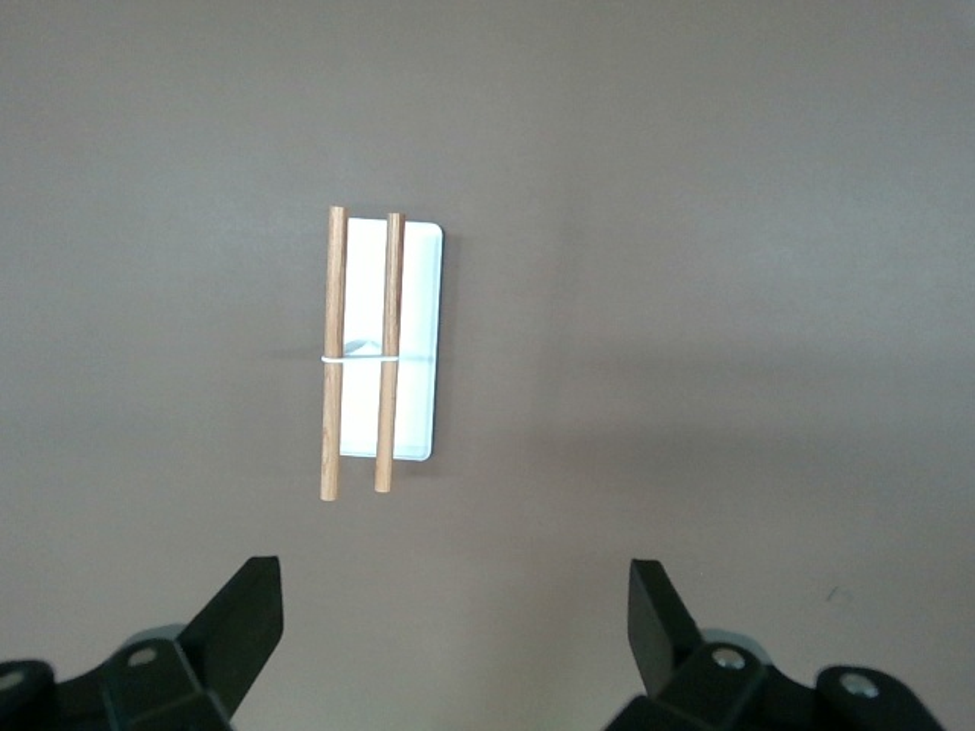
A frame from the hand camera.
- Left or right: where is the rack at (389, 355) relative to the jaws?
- Left, judging by the image.
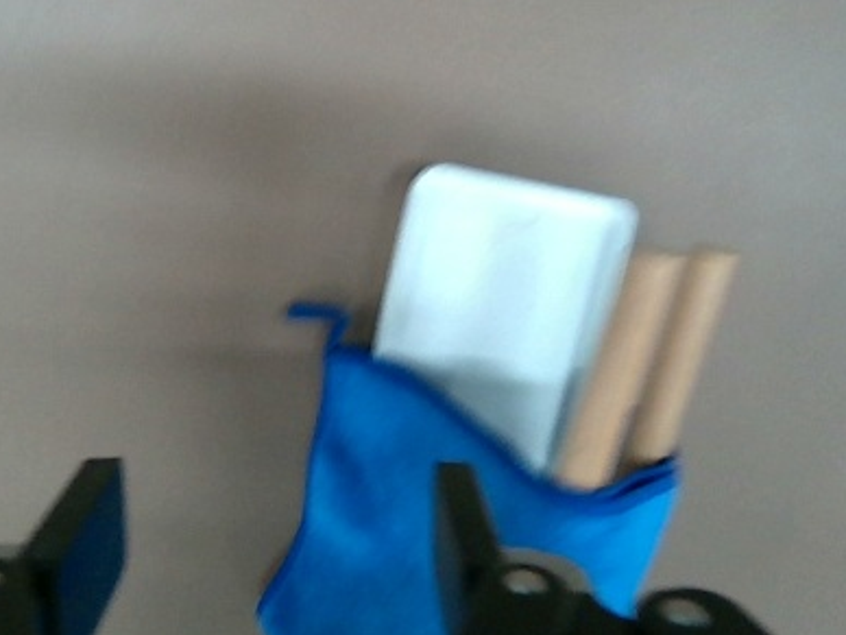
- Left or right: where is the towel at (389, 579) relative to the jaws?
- Right, judging by the image.
